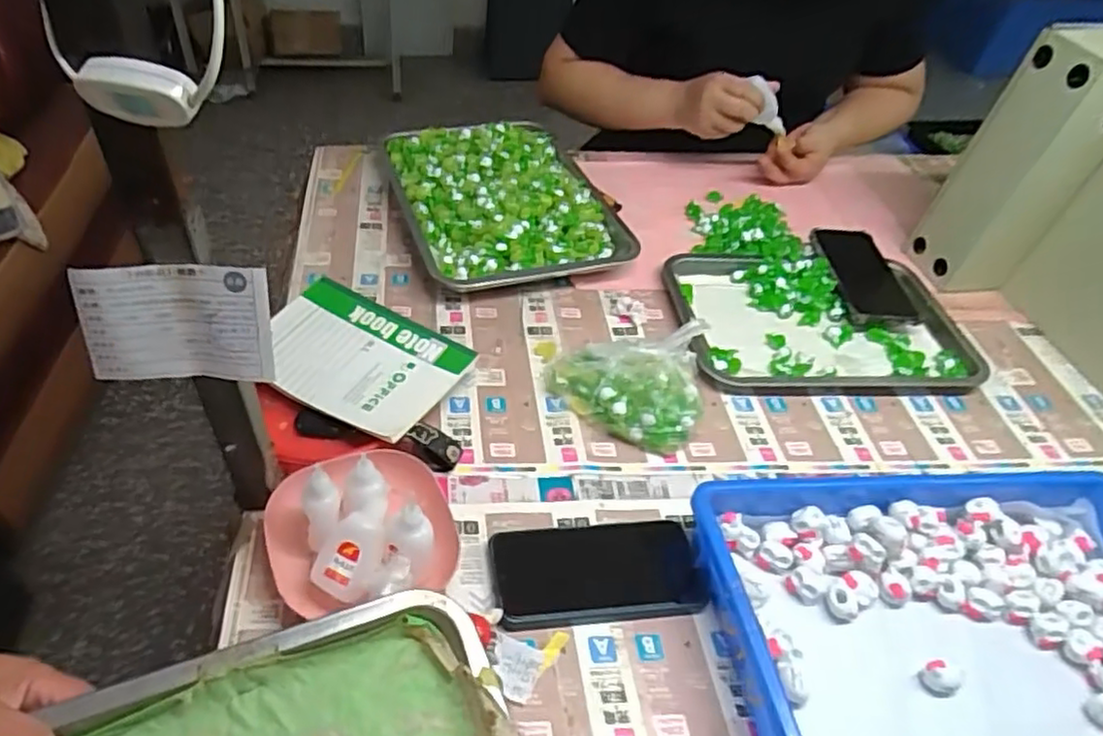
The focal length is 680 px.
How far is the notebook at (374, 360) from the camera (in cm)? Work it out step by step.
Opposite edges: (272, 318), (441, 401)
True size ≈ 18.3 cm
Apparent size = √((441 - 272)² + (401 - 318)²) = 188 px
Depth = focal length × true size / apparent size = 680 × 18.3 / 188 = 66.2 cm
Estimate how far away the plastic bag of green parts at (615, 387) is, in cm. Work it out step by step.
Opposite edges: (545, 388), (698, 388)
True size ≈ 15.2 cm
Apparent size = 698 - 545 = 153 px
Depth = focal length × true size / apparent size = 680 × 15.2 / 153 = 67.6 cm
